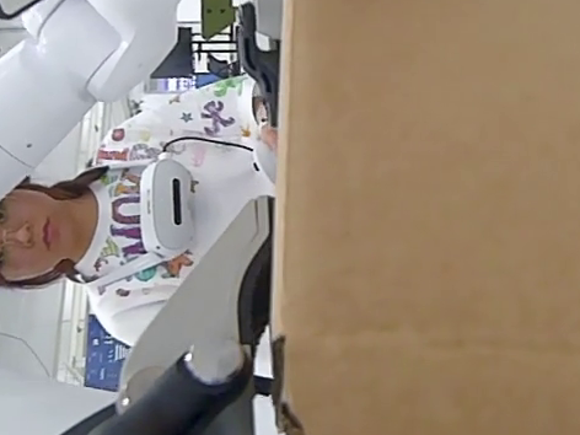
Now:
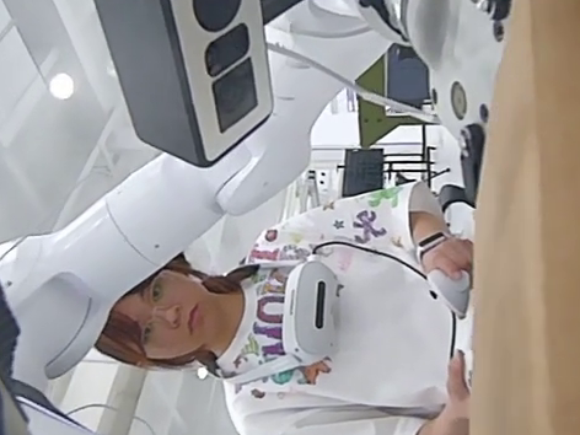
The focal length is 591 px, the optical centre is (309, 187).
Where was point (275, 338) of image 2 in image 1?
[135, 238]
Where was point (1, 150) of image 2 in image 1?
out of view
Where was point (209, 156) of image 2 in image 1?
moved
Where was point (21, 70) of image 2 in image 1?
out of view
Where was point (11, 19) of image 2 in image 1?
out of view
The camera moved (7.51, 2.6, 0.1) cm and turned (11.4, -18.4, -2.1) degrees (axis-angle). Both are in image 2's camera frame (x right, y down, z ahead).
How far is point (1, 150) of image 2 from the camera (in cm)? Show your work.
Same point in image 1: out of view, so can't triangulate
Depth ≈ 519.8 cm
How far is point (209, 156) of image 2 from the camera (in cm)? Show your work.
Same point in image 1: it moved, so can't triangulate
Depth ≈ 16.1 cm
